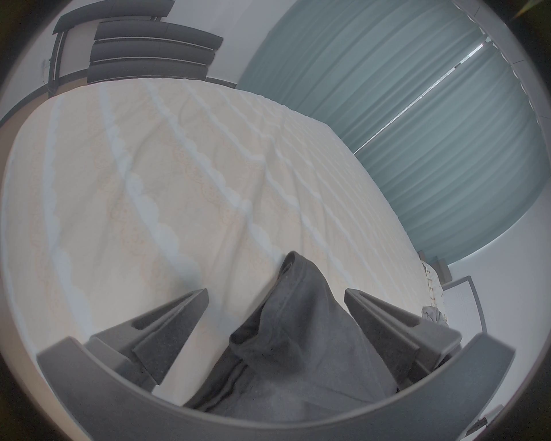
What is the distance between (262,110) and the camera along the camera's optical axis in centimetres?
33.5

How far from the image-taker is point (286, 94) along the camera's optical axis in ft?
4.19

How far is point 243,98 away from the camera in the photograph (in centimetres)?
30.9

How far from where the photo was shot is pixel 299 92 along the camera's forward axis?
1.20 metres

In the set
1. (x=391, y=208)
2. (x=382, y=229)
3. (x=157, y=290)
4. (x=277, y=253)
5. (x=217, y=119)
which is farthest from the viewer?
(x=391, y=208)

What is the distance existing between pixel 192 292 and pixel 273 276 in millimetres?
74

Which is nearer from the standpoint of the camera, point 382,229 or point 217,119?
point 217,119

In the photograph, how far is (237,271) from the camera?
117mm

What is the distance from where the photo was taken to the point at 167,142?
0.13m

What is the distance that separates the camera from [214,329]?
0.279 ft

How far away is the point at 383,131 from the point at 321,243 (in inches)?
56.58

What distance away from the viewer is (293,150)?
0.30 metres

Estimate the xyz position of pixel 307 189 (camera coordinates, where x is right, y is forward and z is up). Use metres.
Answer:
(0.056, 0.248, 0.053)

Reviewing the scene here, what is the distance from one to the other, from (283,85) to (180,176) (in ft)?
5.87

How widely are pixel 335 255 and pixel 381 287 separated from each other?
17.4cm

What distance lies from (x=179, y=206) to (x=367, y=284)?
0.987 feet

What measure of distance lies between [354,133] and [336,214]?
4.329ft

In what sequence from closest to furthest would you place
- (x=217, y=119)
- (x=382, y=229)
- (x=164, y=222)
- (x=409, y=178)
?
(x=164, y=222) → (x=217, y=119) → (x=382, y=229) → (x=409, y=178)

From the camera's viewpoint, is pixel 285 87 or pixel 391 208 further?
pixel 285 87

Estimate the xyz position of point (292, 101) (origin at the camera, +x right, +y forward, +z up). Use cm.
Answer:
(18.9, 128.3, 124.0)

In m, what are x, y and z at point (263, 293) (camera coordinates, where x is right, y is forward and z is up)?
(-0.009, 0.120, -0.063)

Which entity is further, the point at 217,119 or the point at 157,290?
the point at 217,119

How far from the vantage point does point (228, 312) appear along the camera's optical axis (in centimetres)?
9.6
